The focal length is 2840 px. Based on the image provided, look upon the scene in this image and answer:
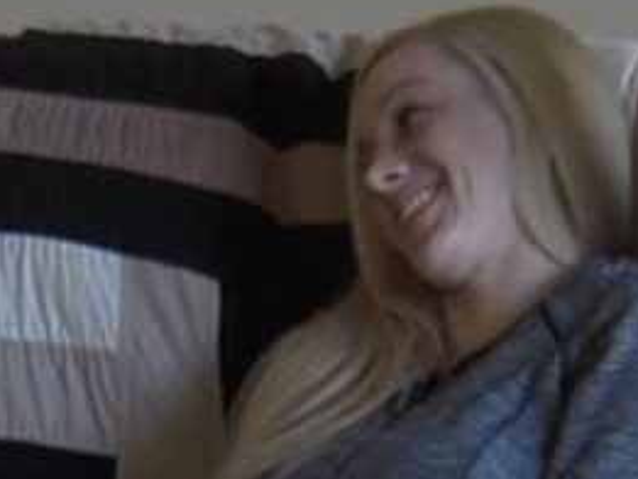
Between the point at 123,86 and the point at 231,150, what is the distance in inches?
4.9

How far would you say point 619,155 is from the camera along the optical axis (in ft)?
6.98

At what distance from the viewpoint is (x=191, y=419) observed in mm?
2312

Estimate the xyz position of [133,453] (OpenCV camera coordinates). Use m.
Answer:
(-0.15, 0.18, 2.32)

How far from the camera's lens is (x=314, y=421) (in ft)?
6.86

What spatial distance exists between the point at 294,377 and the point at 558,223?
0.23 meters

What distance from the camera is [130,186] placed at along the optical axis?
7.71 feet

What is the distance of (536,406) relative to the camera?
196cm

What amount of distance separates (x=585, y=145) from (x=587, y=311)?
0.54ft

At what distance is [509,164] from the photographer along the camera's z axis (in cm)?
207

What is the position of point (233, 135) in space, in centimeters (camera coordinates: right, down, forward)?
(-7, -9, 234)

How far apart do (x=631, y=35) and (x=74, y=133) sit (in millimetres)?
1005

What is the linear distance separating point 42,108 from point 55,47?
0.07 m

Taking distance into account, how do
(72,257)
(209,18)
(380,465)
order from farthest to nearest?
(209,18) > (72,257) > (380,465)

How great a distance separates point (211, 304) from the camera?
2307 mm

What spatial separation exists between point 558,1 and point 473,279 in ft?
4.08

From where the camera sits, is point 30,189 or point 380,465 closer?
point 380,465

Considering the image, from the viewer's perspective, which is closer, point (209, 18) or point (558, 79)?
point (558, 79)

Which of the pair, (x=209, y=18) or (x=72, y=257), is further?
(x=209, y=18)

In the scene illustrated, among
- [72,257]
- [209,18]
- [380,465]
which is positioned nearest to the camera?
[380,465]

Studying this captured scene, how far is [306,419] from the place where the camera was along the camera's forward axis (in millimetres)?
2099

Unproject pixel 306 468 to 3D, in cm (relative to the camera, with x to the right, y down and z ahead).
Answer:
(-1, 17, 205)

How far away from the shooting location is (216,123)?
235cm
